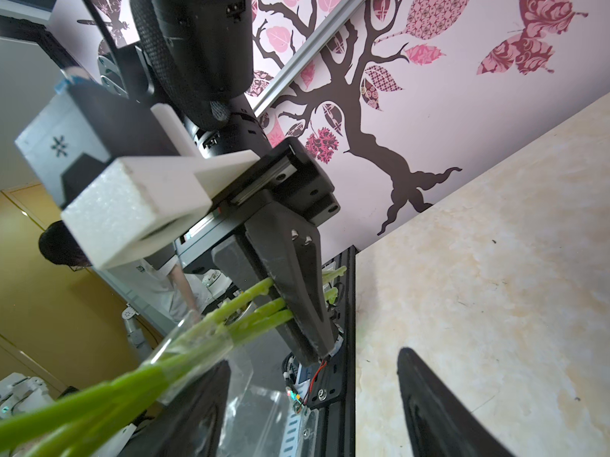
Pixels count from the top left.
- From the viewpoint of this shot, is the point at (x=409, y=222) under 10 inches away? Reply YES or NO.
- NO
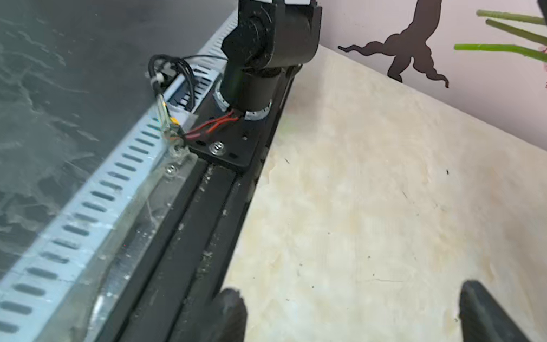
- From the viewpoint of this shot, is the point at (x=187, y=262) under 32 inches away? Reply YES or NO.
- YES
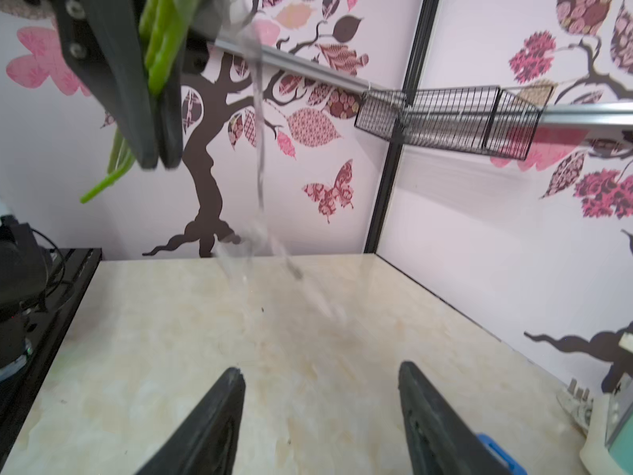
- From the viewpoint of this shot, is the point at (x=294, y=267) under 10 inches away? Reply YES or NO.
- NO
